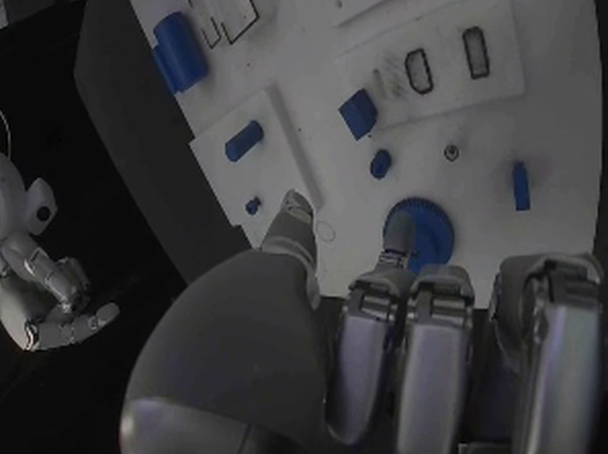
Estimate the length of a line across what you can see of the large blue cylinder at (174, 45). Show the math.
Physical span ≈ 6.1 cm
Endpoints: (163, 19), (192, 85)
Span in the image = √((192 - 163)² + (85 - 19)²) = 72 px
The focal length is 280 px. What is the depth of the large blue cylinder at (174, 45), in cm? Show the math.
Distance from the camera = focal length × physical span / span in the image = 280 × 6.1 / 72 = 23.7 cm
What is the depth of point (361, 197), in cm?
24.9
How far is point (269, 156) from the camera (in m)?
0.261
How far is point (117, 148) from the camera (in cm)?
50.1
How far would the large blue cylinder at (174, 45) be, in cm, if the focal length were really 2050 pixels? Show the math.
Distance from the camera = focal length × physical span / span in the image = 2050 × 6.1 / 72 = 173.7 cm
